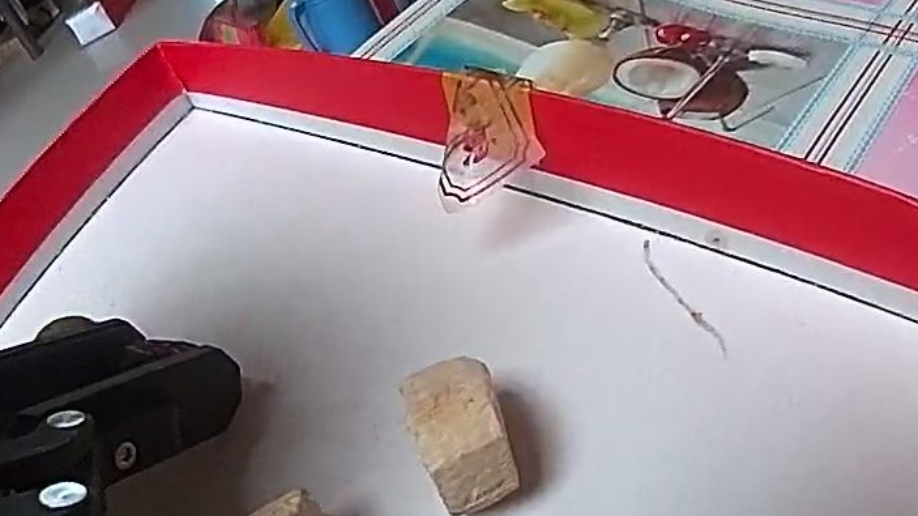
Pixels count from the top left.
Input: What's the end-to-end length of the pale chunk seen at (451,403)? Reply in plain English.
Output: End to end, the pale chunk seen at (451,403) spans about 26 millimeters.
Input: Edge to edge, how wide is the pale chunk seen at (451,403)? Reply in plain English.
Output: A grasp on the pale chunk seen at (451,403) requires a jaw opening of about 15 millimeters.
